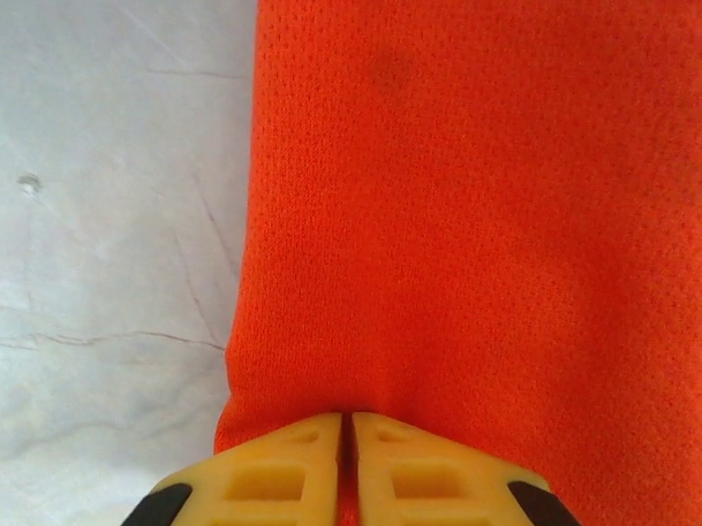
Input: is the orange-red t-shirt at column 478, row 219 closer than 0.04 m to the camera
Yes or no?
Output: no
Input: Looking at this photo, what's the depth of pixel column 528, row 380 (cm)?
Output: 8.9
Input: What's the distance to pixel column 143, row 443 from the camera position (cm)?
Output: 9.3
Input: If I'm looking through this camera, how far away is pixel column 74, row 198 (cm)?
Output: 8.0
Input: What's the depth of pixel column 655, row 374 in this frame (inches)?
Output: 3.3
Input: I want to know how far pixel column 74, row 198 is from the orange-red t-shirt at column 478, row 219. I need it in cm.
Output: 7.3
